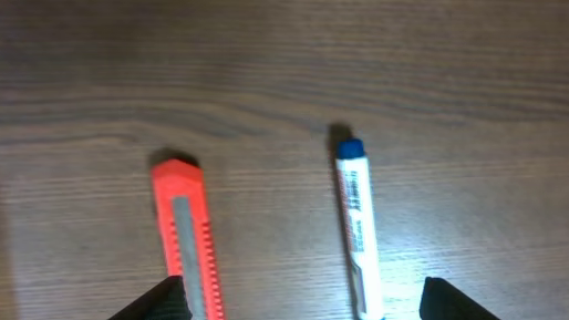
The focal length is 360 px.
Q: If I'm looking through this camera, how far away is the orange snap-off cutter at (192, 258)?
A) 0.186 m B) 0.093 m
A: A
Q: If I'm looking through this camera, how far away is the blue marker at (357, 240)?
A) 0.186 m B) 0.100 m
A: A
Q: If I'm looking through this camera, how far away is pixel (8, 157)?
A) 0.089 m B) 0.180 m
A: B
